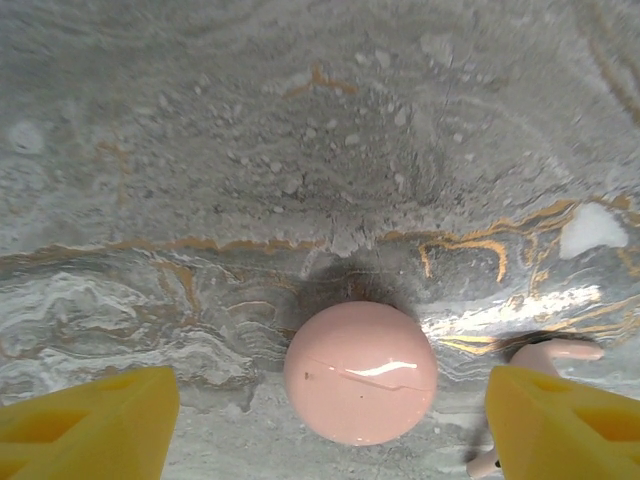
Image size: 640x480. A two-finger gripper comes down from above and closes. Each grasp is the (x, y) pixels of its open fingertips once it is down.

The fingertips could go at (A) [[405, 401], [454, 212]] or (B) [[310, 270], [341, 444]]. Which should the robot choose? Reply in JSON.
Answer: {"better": "B", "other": "finger_hits_object"}

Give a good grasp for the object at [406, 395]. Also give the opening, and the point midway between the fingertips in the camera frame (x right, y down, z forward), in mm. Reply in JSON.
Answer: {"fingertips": [[256, 370], [463, 349]], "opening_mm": 71, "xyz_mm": [12, 41, 134]}

